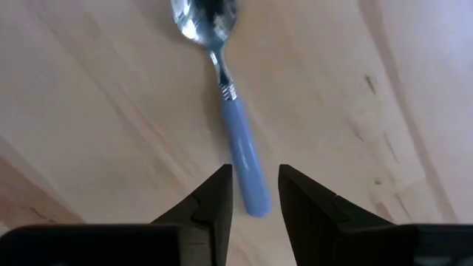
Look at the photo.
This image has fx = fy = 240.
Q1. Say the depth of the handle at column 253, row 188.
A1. The camera is 16.4 centimetres from the handle at column 253, row 188.

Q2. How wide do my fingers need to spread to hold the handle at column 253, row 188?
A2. I'd say 1.6 centimetres.

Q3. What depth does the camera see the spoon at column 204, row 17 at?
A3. Its depth is about 12.9 centimetres.

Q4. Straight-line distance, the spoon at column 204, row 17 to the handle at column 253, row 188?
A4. Just about 11.0 centimetres.

